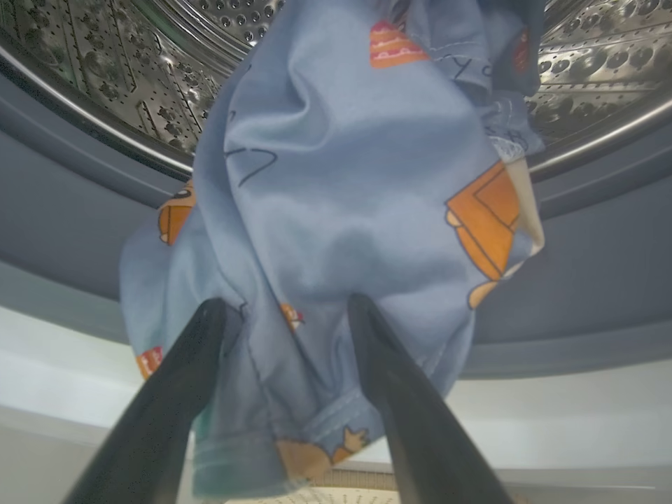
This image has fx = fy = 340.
Prompt: Which is farther out, the point at x=5, y=271 or the point at x=69, y=189?
Response: the point at x=69, y=189

Prompt: Say the depth of the point at x=3, y=136. Use m.
Response: 0.108 m

Prompt: How far are the point at x=69, y=189 and the point at x=5, y=271 from each other? Use m.
Response: 0.041 m

